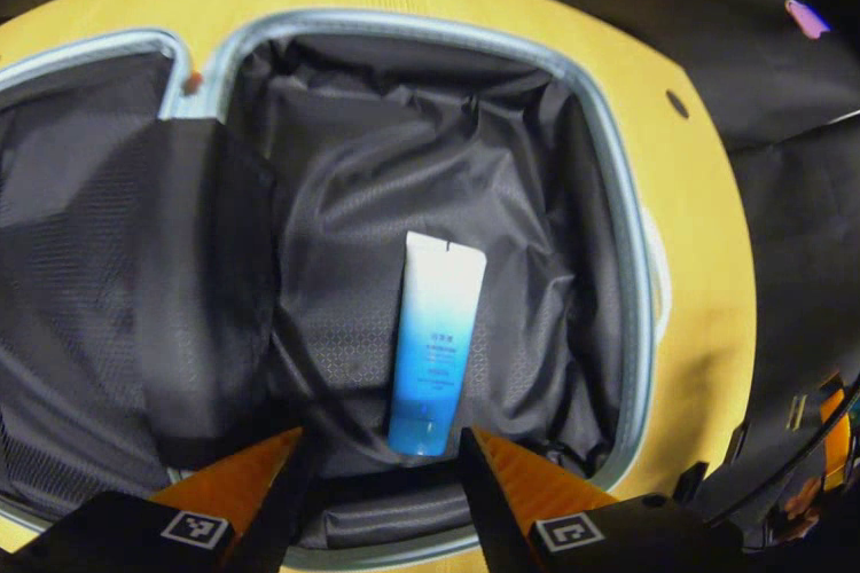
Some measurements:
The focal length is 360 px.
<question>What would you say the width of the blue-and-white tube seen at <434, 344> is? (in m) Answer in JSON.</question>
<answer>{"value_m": 0.038}</answer>
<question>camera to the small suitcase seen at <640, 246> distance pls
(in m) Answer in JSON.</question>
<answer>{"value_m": 0.158}</answer>
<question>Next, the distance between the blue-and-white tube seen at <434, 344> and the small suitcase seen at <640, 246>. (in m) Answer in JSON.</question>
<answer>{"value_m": 0.124}</answer>
